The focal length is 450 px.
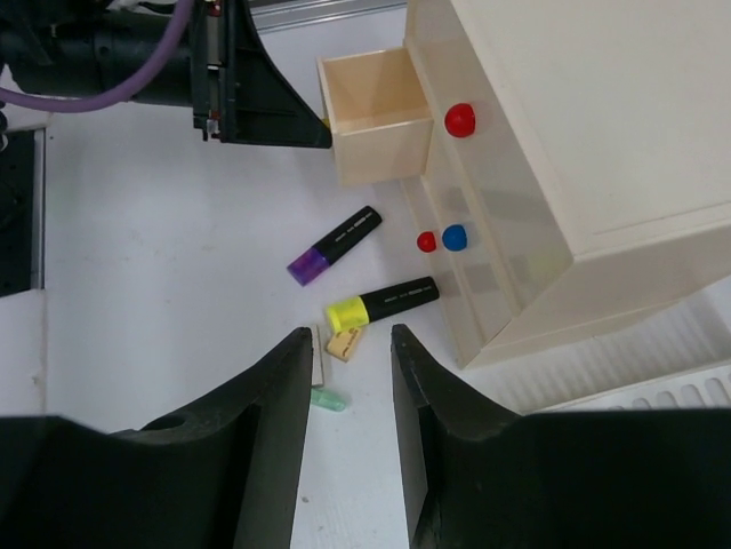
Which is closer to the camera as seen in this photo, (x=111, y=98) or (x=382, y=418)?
(x=111, y=98)

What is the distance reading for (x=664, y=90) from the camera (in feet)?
0.705

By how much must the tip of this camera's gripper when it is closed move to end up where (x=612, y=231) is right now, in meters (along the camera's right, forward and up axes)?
(0.106, 0.036, 0.038)

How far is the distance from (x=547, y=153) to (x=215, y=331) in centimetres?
32.7

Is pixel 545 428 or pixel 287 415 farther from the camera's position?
pixel 287 415

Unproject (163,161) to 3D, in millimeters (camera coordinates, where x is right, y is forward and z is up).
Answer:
(-223, 491, 127)

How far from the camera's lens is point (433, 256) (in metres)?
0.416

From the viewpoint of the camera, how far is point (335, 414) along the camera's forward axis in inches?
15.32

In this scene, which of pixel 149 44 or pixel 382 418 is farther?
pixel 382 418

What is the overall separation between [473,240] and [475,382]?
15.8 cm

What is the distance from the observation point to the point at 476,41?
0.229 meters

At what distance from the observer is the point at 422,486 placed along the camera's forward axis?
0.226 feet

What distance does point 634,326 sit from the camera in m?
0.420

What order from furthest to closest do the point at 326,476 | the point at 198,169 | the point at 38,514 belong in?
the point at 198,169 > the point at 326,476 > the point at 38,514

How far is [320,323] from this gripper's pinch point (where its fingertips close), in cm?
27.5

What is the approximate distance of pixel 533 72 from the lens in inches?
8.65

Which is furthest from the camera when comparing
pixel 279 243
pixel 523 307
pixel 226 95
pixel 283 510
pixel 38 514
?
pixel 279 243

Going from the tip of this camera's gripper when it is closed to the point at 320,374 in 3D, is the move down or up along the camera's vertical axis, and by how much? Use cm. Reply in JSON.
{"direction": "down", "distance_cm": 6.6}

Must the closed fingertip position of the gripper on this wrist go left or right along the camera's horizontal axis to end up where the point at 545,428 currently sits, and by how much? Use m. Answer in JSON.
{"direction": "right", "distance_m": 0.018}

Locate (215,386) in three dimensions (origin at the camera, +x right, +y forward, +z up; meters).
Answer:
(-0.135, 0.399, -0.096)

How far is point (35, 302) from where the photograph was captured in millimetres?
426

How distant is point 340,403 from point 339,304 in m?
0.085

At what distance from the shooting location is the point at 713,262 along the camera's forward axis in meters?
0.244

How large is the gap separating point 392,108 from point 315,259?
151 mm

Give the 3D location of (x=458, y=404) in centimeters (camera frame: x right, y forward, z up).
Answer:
(1.7, 8.3, -2.3)

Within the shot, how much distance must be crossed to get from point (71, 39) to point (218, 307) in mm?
237

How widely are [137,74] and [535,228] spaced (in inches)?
9.29
